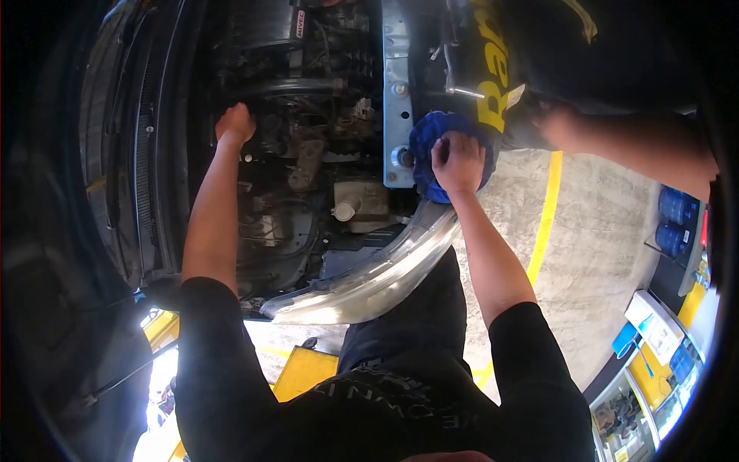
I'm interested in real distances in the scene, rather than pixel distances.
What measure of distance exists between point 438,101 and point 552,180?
117.0 centimetres

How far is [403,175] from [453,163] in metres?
0.109

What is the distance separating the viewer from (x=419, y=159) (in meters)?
0.437

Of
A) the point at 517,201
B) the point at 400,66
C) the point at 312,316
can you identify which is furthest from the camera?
the point at 517,201

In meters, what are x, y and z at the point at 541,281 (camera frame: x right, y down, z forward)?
(1.221, 0.317, 1.274)

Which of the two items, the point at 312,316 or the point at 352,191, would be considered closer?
the point at 312,316

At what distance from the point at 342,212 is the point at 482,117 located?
14.72 inches

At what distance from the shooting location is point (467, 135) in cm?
39.5

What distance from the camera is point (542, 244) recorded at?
1.211 metres

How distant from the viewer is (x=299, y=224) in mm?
691

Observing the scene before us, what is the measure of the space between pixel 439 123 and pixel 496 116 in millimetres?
140

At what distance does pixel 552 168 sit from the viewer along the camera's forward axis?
104.6 centimetres

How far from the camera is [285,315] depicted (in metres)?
0.523

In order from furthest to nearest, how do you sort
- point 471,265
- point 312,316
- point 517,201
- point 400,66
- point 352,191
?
point 517,201, point 352,191, point 312,316, point 400,66, point 471,265

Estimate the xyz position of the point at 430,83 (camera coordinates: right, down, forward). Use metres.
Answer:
(0.134, -0.309, 0.398)

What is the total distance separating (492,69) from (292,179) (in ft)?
1.861

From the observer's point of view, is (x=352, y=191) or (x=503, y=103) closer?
(x=503, y=103)

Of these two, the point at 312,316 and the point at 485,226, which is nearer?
the point at 485,226

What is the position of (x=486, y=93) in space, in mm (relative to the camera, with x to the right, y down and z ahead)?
(255, -296, 379)

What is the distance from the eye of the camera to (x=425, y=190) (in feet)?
1.557

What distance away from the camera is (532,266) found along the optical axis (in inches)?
49.48

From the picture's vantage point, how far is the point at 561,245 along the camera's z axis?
1.185 meters

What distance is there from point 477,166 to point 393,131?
180mm
